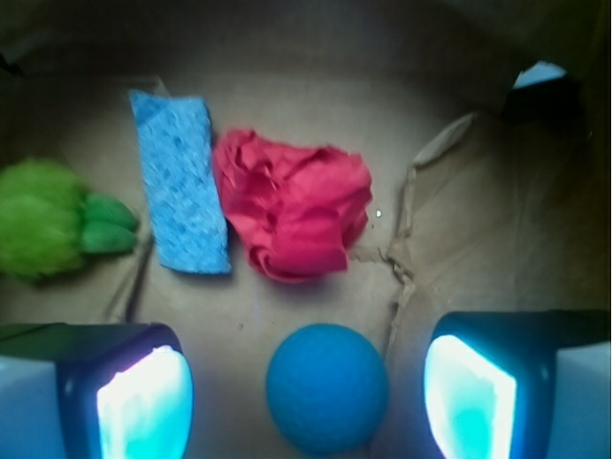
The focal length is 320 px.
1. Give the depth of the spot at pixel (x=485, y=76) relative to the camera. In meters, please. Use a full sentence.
The camera sees the spot at pixel (x=485, y=76) at a depth of 0.129 m.
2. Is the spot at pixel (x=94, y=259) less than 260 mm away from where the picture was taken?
Yes
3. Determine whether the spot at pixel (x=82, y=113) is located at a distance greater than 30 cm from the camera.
No
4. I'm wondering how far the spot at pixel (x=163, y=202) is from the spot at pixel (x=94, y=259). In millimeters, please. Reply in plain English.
Straight-line distance, the spot at pixel (x=94, y=259) to the spot at pixel (x=163, y=202): 43 mm.
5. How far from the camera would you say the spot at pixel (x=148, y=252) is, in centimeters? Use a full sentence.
The spot at pixel (x=148, y=252) sits 12.8 cm from the camera.
